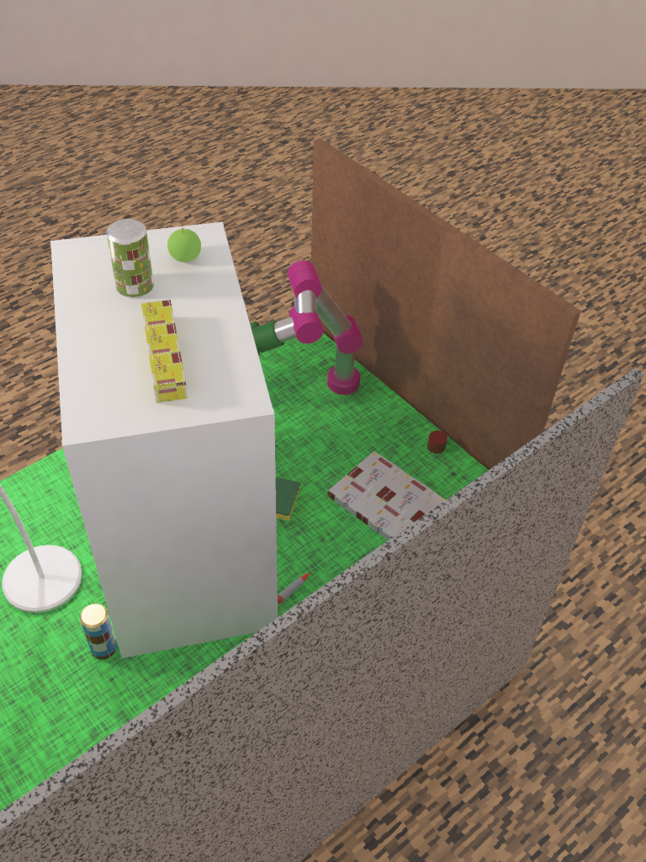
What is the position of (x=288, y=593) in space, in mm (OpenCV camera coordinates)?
(-72, 344, 1923)

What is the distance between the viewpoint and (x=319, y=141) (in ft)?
7.04

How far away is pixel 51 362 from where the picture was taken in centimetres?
328.2

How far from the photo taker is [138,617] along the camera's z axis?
173.1 centimetres

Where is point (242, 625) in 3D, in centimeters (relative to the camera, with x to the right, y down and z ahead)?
(-16.3, 39.6, 184.3)

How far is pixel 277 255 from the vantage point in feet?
12.27

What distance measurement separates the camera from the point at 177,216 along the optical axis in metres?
3.90

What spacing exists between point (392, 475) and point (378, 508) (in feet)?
0.35

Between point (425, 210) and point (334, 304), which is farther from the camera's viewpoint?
point (334, 304)

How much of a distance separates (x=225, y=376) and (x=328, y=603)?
39.4 cm

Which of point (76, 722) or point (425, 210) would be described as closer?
point (76, 722)

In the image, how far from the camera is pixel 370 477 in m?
2.13

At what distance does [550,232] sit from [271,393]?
206.5 centimetres

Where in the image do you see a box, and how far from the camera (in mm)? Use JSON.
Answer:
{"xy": [164, 352], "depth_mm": 1428}

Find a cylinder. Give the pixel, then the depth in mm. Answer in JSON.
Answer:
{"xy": [436, 442], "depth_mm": 2193}

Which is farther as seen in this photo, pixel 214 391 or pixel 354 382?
pixel 354 382

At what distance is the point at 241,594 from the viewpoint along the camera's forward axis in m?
1.76

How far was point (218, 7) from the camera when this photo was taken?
4.38 m

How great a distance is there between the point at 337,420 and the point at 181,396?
35.85 inches
